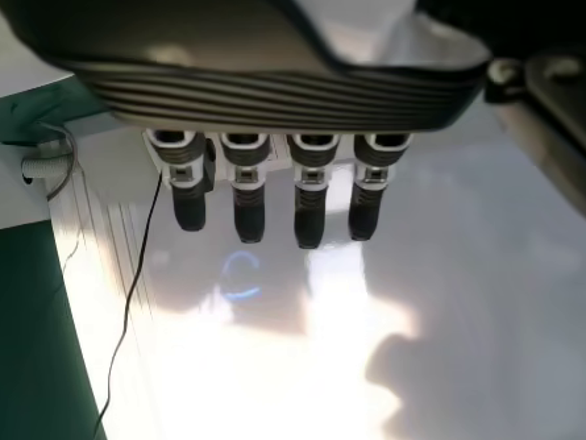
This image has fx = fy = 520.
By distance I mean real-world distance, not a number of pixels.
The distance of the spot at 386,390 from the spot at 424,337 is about 6.9 cm.
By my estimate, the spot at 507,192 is 49.1 cm from the camera.
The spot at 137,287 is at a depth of 51.4 cm.
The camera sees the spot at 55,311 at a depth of 52.6 cm.
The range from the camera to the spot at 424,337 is 51.0 cm.
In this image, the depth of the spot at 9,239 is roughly 51.8 cm.
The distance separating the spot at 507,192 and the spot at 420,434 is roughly 27.3 cm.
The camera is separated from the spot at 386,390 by 51.7 cm.
